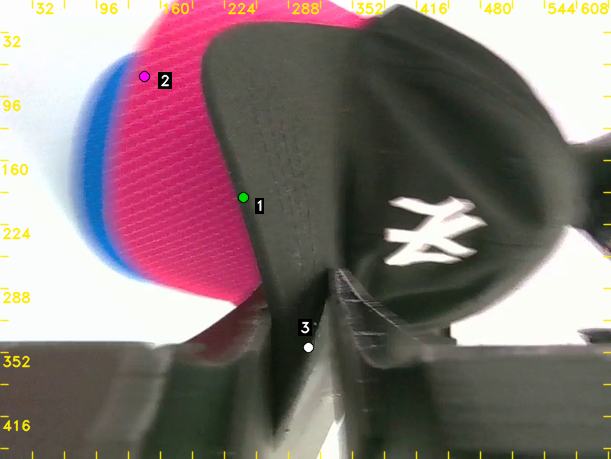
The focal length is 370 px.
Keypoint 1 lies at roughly 12 cm from the camera.
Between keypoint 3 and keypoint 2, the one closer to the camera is keypoint 3.
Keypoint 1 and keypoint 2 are 9 cm apart.
